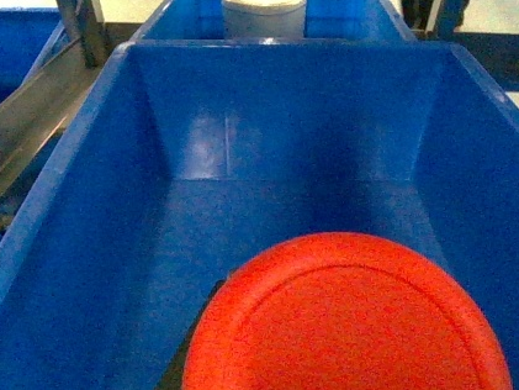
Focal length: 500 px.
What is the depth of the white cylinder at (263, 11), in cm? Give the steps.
Physical size ≈ 13.9 cm
Edges: (223, 11), (305, 11)
Apparent size = 305 − 223 = 82 px
Depth = focal length × physical size / apparent size = 500 × 13.9 / 82 = 84.8 cm
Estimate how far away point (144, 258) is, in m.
0.500
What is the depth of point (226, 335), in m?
0.063
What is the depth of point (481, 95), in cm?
43.9
